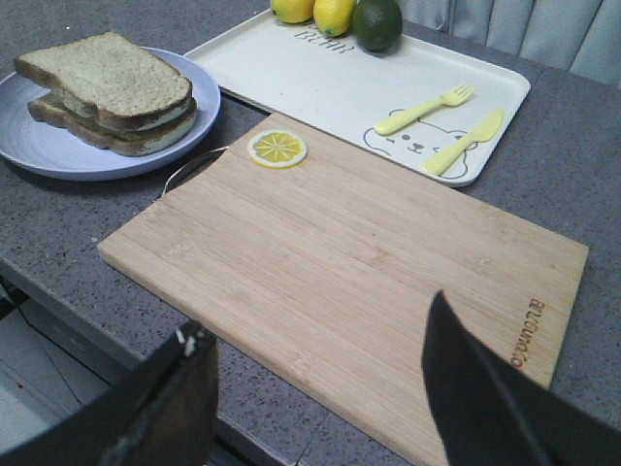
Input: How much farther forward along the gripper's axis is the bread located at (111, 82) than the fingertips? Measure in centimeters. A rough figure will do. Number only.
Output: 37
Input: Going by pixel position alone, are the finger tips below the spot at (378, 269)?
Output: yes
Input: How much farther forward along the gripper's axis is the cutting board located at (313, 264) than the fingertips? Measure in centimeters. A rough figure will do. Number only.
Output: 24
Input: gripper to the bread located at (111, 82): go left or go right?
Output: left
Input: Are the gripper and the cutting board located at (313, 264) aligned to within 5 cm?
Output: no
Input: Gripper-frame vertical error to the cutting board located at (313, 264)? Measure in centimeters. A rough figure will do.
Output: 9 down
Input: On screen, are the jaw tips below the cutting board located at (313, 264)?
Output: yes
